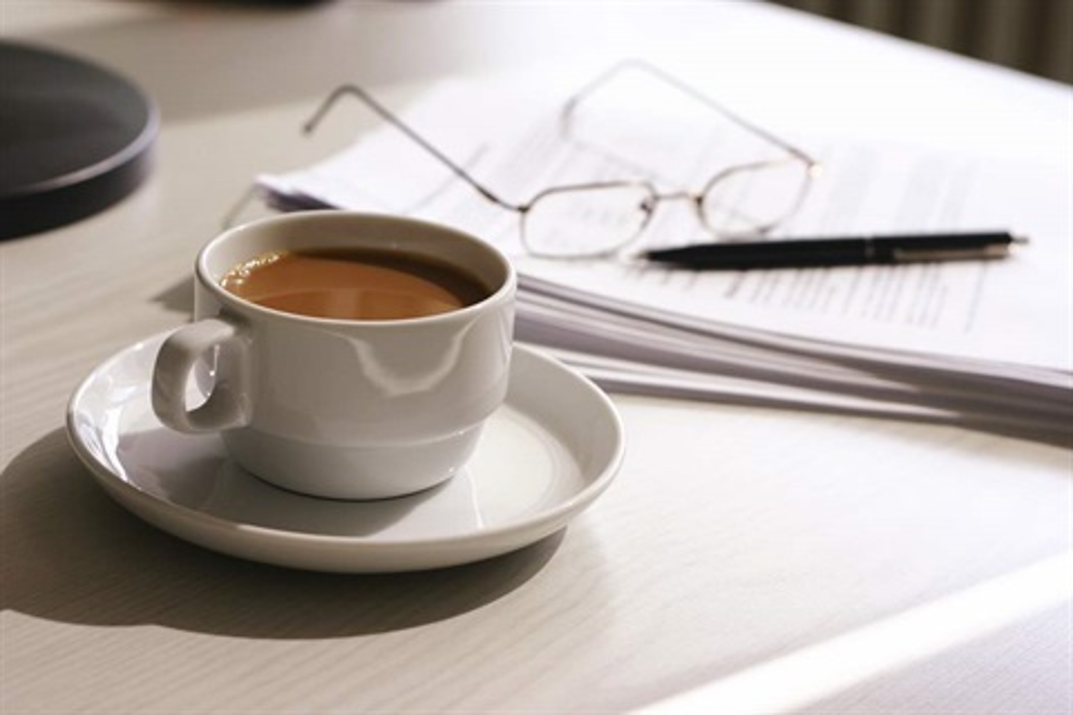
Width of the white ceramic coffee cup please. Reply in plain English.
A gripper closing on the white ceramic coffee cup needs an opening of about 3.5 inches.
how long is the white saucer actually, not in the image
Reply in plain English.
Judging from the image, the white saucer is about 5.3 inches long.
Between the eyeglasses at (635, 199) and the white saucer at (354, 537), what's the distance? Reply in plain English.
A string stretched from the eyeglasses at (635, 199) to the white saucer at (354, 537) would measure 10.9 inches.
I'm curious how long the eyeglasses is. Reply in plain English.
Tip to tip, the eyeglasses measures about 6.9 inches.
